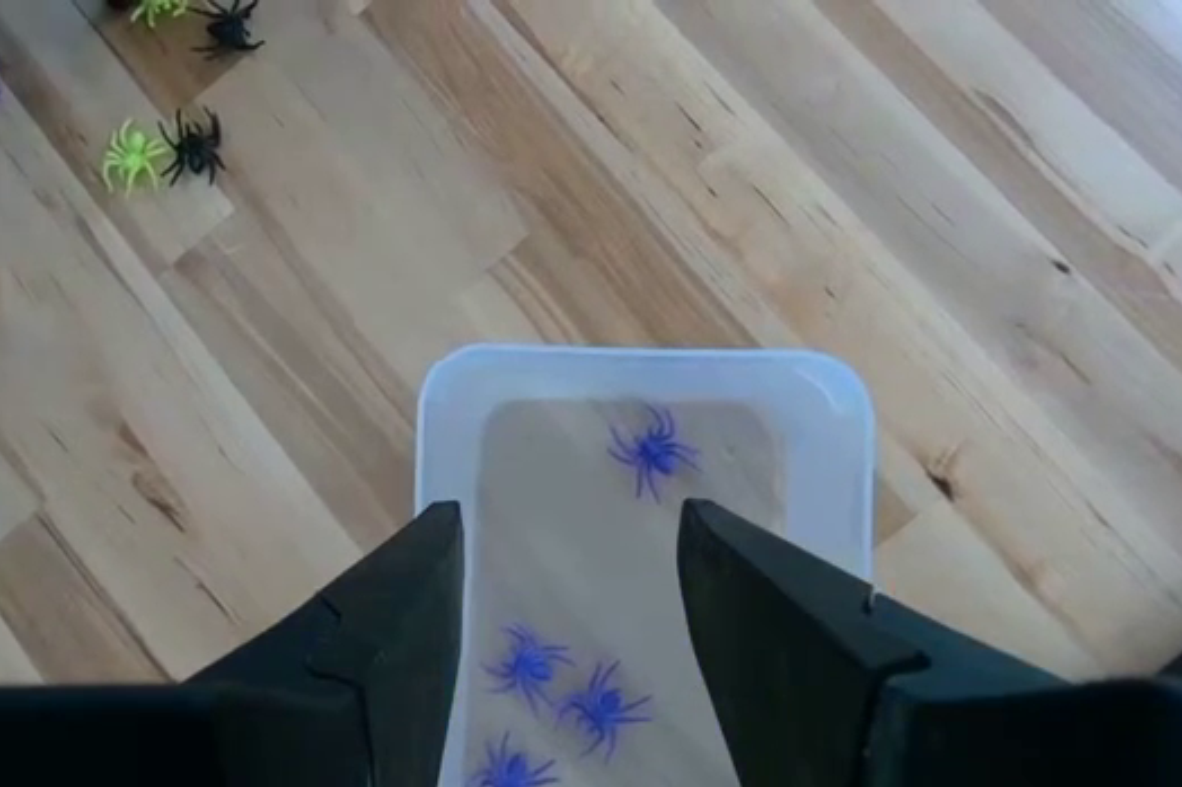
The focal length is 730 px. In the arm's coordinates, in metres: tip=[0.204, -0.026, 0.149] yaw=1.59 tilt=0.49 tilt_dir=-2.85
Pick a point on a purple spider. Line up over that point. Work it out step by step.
Purple spider: at (650, 452)
Spot straight below the gripper: (607, 503)
Gap right in the picture ≈ 0.016 m
Gap up in the picture ≈ 0.019 m
Picture right, in the arm's axes = (cos(yaw), sin(yaw)) = (cos(1.59), sin(1.59)) = (-0.019, 1.000)
Picture up, in the arm's axes = (-sin(yaw), cos(yaw)) = (-1.000, -0.019)
Move = gap right × picture right + gap up × picture up = 0.016 × (-0.019, 1.000) + 0.019 × (-1.000, -0.019) = (-0.019, 0.016) m
Goal = tip + move = (0.204, -0.026) + (-0.019, 0.016) = (0.185, -0.010) m
Distance to move = √((-0.019)² + 0.016²) = 0.025 m
Lined up to begin with (within 0.02 m)? 0.025 ≥ 0.02, so no
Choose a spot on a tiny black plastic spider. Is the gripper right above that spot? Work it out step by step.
Tiny black plastic spider: at (195, 147)
Spot straight below the gripper: (607, 503)
Gap right in the picture ≈ -0.166 m
Gap up in the picture ≈ 0.145 m
Picture right, in the arm's axes = (cos(yaw), sin(yaw)) = (cos(1.59), sin(1.59)) = (-0.019, 1.000)
Picture up, in the arm's axes = (-sin(yaw), cos(yaw)) = (-1.000, -0.019)
Move = gap right × picture right + gap up × picture up = -0.166 × (-0.019, 1.000) + 0.145 × (-1.000, -0.019) = (-0.142, -0.169) m
Goal = tip + move = (0.204, -0.026) + (-0.142, -0.169) = (0.062, -0.195) m
Distance to move = √((-0.142)² + (-0.169)²) = 0.221 m
Lined up (within 0.02 m)? 0.221 ≥ 0.02, so no
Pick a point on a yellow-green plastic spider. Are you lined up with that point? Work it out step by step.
Yellow-green plastic spider: at (134, 147)
Spot straight below the gripper: (607, 503)
Gap right in the picture ≈ -0.193 m
Gap up in the picture ≈ 0.146 m
Picture right, in the arm's axes = (cos(yaw), sin(yaw)) = (cos(1.59), sin(1.59)) = (-0.019, 1.000)
Picture up, in the arm's axes = (-sin(yaw), cos(yaw)) = (-1.000, -0.019)
Move = gap right × picture right + gap up × picture up = -0.193 × (-0.019, 1.000) + 0.146 × (-1.000, -0.019) = (-0.142, -0.196) m
Goal = tip + move = (0.204, -0.026) + (-0.142, -0.196) = (0.062, -0.222) m
Distance to move = √((-0.142)² + (-0.196)²) = 0.242 m
Lined up (within 0.02 m)? 0.242 ≥ 0.02, so no
